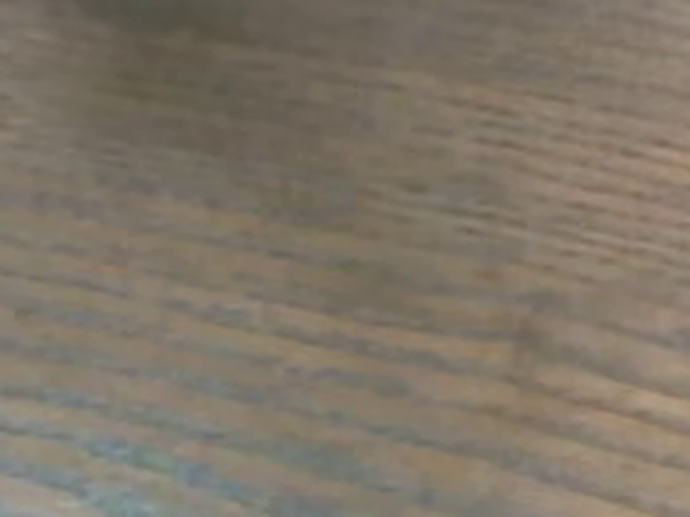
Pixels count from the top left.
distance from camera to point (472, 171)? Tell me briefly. Seen from the camera, point (472, 171) lies at a depth of 13.1 inches.
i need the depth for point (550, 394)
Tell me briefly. The camera sees point (550, 394) at a depth of 12.9 inches.
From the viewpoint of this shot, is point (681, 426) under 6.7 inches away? no
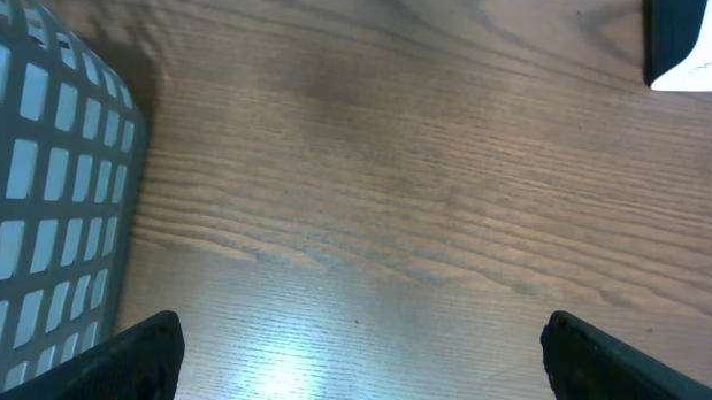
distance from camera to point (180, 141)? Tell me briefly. Seen from the camera, point (180, 141) lies at a depth of 12.4 inches.
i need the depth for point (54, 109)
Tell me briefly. The camera sees point (54, 109) at a depth of 7.0 inches.
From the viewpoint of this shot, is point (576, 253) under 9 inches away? no
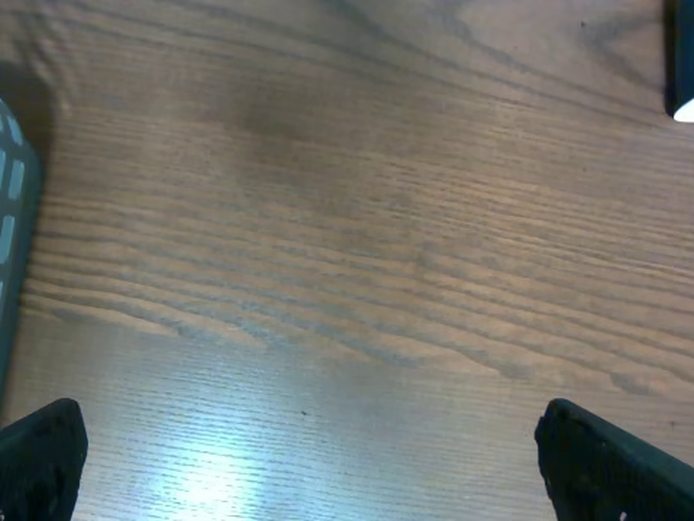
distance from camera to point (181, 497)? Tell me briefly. Seen from the camera, point (181, 497) lies at a depth of 11.8 inches.
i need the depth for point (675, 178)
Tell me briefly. The camera sees point (675, 178) at a depth of 14.1 inches.
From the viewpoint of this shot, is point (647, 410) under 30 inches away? yes
